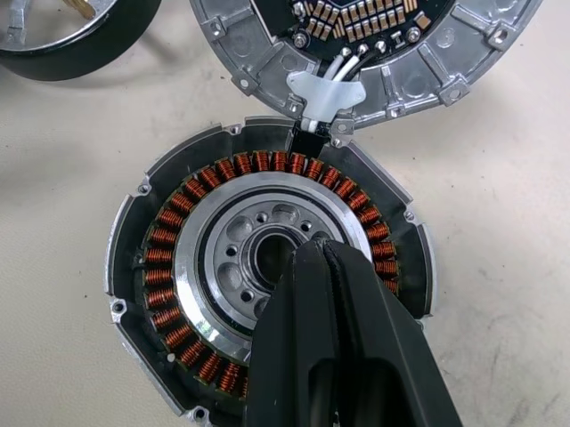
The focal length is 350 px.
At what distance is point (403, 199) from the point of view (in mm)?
112

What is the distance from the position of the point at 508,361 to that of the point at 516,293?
25 mm

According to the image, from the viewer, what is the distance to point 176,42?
0.156 metres

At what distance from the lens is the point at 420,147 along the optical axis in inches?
5.87

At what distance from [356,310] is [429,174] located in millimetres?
101

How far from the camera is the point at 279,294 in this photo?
0.075 metres

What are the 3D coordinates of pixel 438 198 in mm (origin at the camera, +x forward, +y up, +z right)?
(142, 6, 64)

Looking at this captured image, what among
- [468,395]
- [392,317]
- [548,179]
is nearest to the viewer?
[392,317]

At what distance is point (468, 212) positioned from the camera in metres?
0.141

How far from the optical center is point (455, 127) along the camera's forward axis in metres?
0.154

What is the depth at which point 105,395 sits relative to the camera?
0.353ft

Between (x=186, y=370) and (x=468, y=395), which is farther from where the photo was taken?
(x=468, y=395)

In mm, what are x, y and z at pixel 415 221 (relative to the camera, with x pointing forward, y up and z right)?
(110, -3, 42)

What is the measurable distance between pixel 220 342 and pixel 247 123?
0.067m

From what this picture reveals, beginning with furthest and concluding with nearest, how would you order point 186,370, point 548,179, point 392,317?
point 548,179, point 186,370, point 392,317

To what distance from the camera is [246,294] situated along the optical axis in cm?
10.1

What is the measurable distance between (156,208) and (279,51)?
0.198ft

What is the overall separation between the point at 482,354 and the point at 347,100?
100 millimetres

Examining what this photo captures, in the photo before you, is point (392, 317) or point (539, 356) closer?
point (392, 317)

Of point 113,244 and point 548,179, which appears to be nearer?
point 113,244

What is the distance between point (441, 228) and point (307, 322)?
97mm

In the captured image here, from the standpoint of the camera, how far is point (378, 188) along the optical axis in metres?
0.115

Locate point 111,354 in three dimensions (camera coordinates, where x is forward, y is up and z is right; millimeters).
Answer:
(112, -45, -54)
